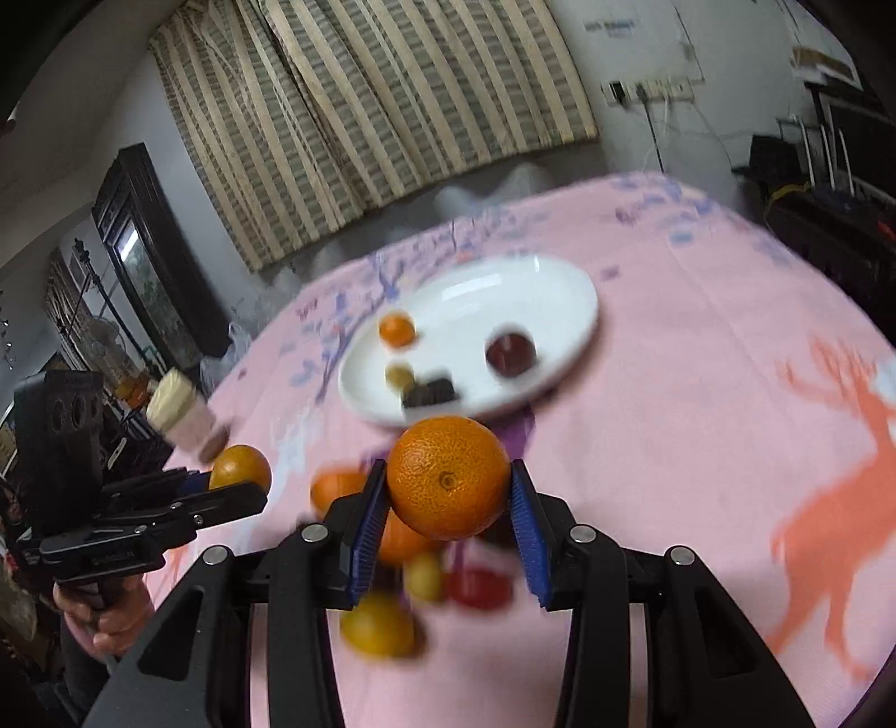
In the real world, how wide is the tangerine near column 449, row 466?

4.0 cm

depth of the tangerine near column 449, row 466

10.4 cm

